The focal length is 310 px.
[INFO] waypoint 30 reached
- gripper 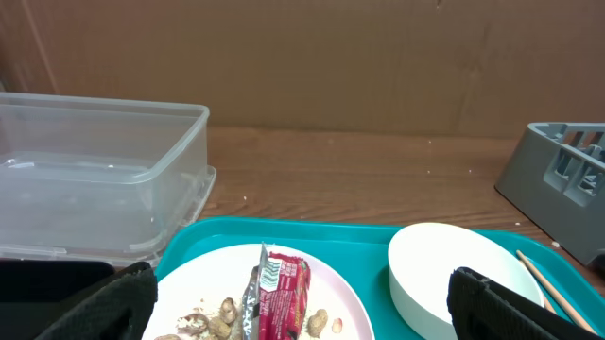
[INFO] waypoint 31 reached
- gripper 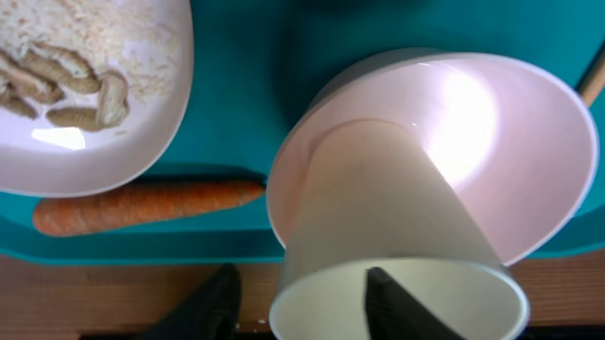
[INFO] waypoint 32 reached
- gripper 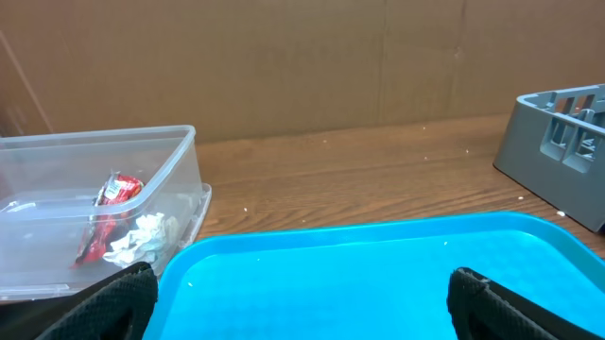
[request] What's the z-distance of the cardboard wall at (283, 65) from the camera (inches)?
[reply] 21.9 in
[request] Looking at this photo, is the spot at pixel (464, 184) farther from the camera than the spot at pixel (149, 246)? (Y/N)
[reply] Y
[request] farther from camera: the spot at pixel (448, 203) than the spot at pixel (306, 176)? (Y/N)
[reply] N
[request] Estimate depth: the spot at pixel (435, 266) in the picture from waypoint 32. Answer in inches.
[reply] 12.1 in
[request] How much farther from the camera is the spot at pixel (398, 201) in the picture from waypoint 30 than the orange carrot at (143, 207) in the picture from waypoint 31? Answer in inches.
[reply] 10.2 in
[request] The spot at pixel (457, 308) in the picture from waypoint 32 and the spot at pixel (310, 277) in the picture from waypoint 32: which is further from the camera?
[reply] the spot at pixel (310, 277) in the picture from waypoint 32
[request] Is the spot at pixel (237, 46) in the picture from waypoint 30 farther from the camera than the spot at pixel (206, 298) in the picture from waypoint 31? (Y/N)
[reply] Y
